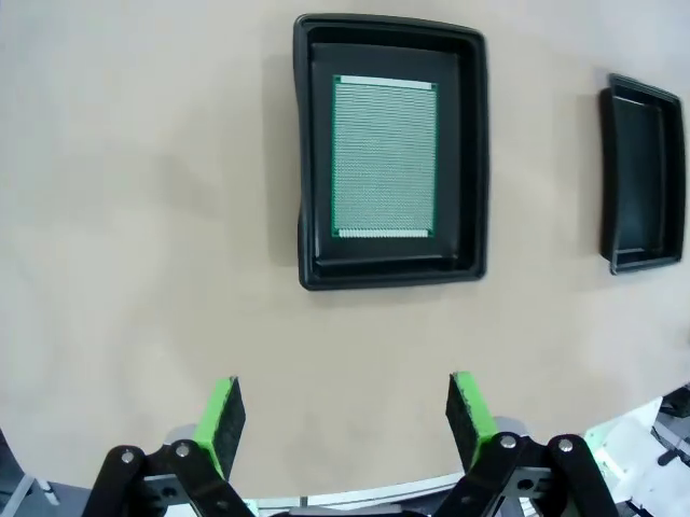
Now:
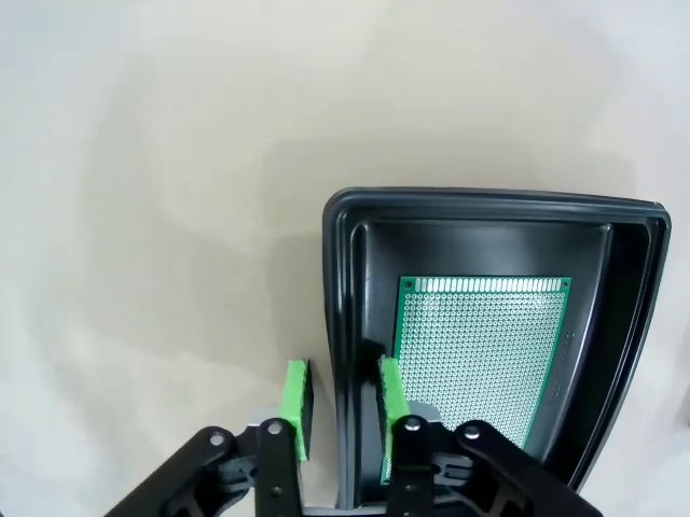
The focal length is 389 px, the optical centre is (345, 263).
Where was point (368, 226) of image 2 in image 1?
[314, 45]
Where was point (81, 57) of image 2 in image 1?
out of view
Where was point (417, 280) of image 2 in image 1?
[343, 77]
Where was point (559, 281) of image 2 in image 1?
[429, 84]
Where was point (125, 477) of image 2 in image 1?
[133, 257]
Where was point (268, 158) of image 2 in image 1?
[264, 19]
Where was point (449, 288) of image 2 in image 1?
[360, 82]
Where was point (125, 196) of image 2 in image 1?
[184, 38]
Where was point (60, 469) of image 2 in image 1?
[73, 270]
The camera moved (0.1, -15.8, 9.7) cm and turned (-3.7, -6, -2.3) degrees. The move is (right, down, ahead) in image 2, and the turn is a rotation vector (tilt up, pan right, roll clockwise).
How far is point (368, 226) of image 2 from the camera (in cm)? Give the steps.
Same point in image 1: (314, 45)
Lens distortion: too large to triangulate
Depth ≈ 14.3 cm
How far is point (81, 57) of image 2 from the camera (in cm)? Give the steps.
Same point in image 1: out of view, so can't triangulate
Depth ≈ 11.8 cm
